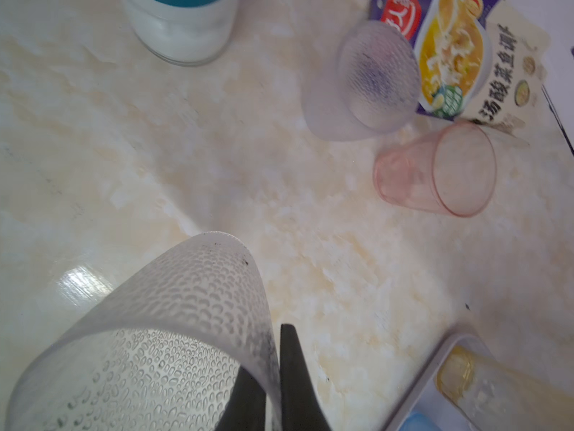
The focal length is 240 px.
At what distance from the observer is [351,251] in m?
0.27

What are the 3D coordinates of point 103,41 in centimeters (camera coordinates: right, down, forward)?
(-14.6, -12.8, 17.4)

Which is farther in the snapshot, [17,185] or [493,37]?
[493,37]

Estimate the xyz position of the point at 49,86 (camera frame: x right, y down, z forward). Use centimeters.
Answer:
(-17.9, -9.0, 16.4)

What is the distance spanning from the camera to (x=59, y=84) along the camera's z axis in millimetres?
166

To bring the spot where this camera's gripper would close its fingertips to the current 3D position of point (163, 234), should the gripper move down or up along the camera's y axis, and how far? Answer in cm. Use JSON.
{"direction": "up", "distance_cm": 3.2}

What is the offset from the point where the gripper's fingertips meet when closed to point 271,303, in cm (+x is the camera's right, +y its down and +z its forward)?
(-0.8, 3.2, 14.1)

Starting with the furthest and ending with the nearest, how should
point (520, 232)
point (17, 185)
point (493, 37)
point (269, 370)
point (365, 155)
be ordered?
point (520, 232) → point (493, 37) → point (365, 155) → point (17, 185) → point (269, 370)

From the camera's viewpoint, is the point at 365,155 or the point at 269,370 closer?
the point at 269,370

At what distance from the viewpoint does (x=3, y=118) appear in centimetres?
15.5

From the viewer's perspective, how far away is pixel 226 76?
210 mm

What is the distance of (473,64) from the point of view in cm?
28.6

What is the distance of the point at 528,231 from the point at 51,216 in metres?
0.56

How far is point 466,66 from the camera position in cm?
28.5

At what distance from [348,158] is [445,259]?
0.18 meters

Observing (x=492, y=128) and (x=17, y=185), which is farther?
(x=492, y=128)

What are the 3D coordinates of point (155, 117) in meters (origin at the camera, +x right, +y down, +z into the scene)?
(-0.110, -0.077, 0.191)

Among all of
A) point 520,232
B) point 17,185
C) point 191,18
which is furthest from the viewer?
point 520,232

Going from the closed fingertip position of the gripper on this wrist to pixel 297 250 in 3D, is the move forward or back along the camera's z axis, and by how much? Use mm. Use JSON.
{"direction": "forward", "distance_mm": 148}

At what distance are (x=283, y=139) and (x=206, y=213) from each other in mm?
99

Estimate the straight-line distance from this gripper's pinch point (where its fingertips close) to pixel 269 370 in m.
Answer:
0.02

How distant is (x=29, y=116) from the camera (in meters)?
0.16

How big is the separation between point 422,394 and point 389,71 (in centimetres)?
33.5

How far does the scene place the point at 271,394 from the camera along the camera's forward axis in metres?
0.07

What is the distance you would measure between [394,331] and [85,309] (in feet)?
1.00

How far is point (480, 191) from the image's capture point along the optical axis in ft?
0.73

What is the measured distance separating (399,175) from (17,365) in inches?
13.31
